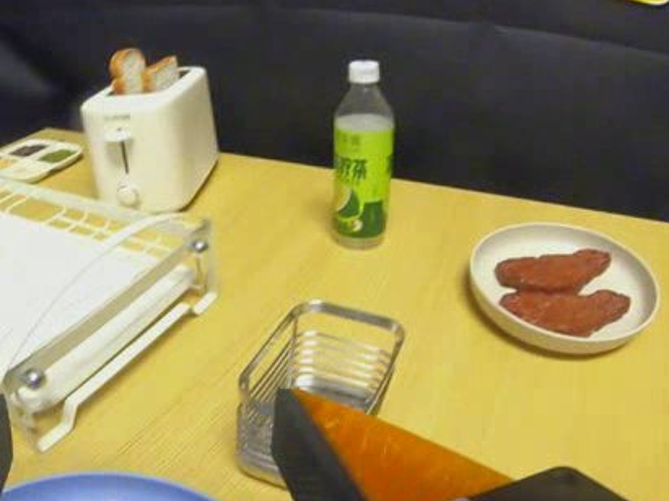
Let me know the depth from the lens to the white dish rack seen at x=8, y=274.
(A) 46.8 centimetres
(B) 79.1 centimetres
A
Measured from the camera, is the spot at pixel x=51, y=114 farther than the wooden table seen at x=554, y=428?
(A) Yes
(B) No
A
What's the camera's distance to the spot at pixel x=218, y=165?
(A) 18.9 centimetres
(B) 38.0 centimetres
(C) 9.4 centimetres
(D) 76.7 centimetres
D
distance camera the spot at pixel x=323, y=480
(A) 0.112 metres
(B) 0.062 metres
A
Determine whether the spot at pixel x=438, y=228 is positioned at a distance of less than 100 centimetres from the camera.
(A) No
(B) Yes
B
